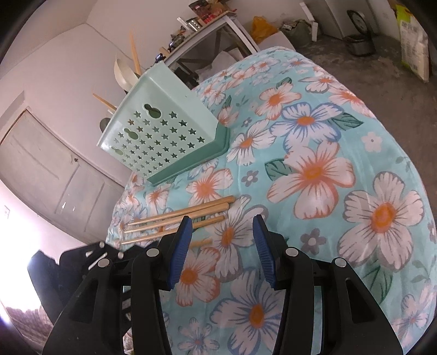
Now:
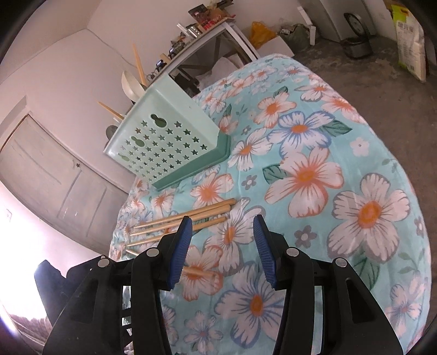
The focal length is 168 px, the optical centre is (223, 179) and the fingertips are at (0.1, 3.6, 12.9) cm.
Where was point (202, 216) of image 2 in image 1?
[198, 214]
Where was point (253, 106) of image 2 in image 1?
[254, 97]
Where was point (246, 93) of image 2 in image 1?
[247, 84]
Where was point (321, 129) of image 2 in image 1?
[329, 121]
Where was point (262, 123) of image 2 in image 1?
[265, 115]
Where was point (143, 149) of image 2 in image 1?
[136, 142]
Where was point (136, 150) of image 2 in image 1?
[129, 143]
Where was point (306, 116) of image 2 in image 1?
[312, 107]
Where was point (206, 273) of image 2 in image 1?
[201, 278]
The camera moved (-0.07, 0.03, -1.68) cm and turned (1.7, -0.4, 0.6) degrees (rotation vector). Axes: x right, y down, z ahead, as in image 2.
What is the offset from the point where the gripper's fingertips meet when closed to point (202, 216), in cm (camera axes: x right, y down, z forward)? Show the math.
Match in image 1: (198, 214)
Lens distortion: small
Without the rotation = (198, 214) rotated by (-1.7, 0.4, -0.6) degrees = (199, 219)
Disparity in x = 199 - 202 = -3 px, too small to triangulate
Estimated depth ≈ 19.2 cm
Right of the camera = (x - centre x) × depth / focal length = (202 - 223) × 19.2 / 168 = -2.4 cm
Down from the camera = (y - centre y) × depth / focal length = (216 - 179) × 19.2 / 168 = 4.2 cm
Offset = (right, down, depth) - fingertips = (-2.4, 4.2, 19.2) - (0.1, 3.6, 12.9) = (-2.5, 0.6, 6.3) cm
Between the fingers? no
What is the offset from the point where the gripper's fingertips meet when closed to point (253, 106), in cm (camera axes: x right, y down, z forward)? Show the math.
Match in image 1: (254, 97)
Lens distortion: too large to triangulate
Estimated depth ≈ 24.7 cm
Right of the camera ≈ 4.8 cm
Down from the camera ≈ -11.6 cm
Offset = (right, down, depth) - fingertips = (4.8, -11.6, 24.7) - (0.1, 3.6, 12.9) = (4.7, -15.2, 11.8) cm
Between the fingers? no
